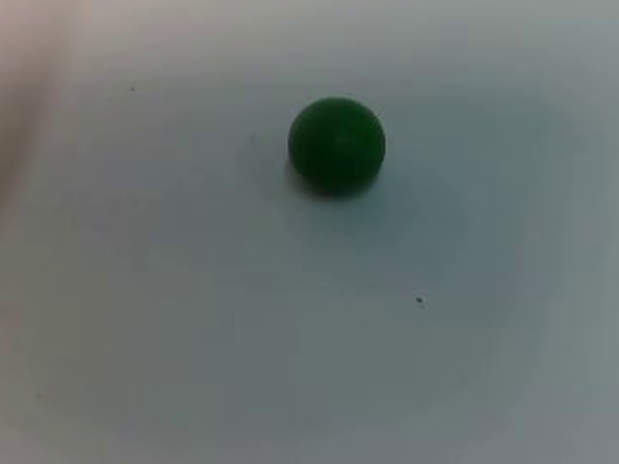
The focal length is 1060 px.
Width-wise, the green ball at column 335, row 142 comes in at 4.3 centimetres.
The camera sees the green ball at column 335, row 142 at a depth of 46.9 centimetres.
